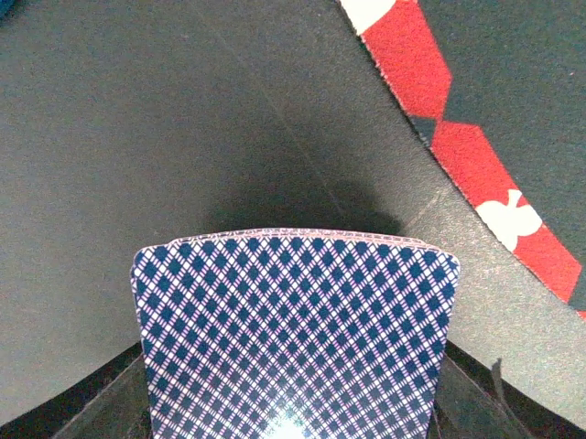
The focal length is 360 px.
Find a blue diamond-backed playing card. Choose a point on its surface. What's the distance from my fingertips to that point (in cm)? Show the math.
Where the fingertips would meet: at (296, 345), depth ≈ 9.6 cm
Blue diamond-backed playing card: at (281, 333), depth ≈ 7.5 cm
Forward = object depth - fingertip depth = 7.5 - 9.6 = -2.1 cm
Right of the fingertips ≈ -0.3 cm
Down from the fingertips ≈ -1.0 cm
Distance = √(forward² + right² + down²) = √((-2.1)² + (-0.3)² + (-1.0)²) = 2.3 cm
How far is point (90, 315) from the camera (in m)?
0.10
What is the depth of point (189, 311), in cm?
7.1
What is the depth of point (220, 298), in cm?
7.1
